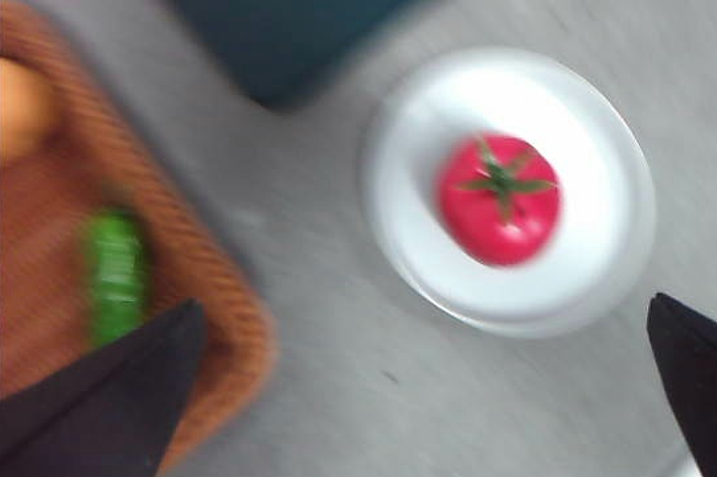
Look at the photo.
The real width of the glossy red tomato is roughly 0.078 m.
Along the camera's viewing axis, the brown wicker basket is 0.393 m out.
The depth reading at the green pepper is 0.355 m.
